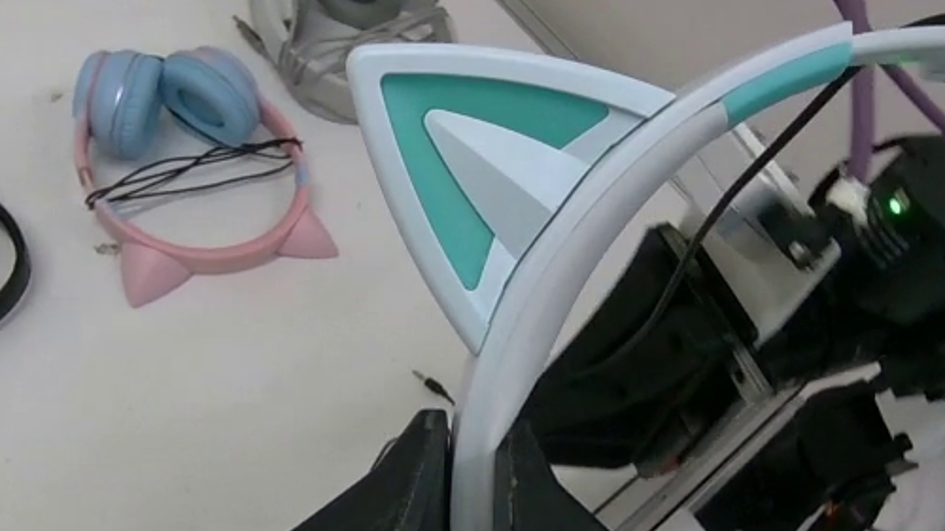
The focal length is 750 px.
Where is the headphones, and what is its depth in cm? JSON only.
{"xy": [205, 85], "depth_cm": 59.7}
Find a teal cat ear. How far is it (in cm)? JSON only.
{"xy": [481, 135], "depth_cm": 12.1}
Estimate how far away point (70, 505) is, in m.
0.47
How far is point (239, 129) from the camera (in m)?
0.62
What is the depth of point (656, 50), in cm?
89.6
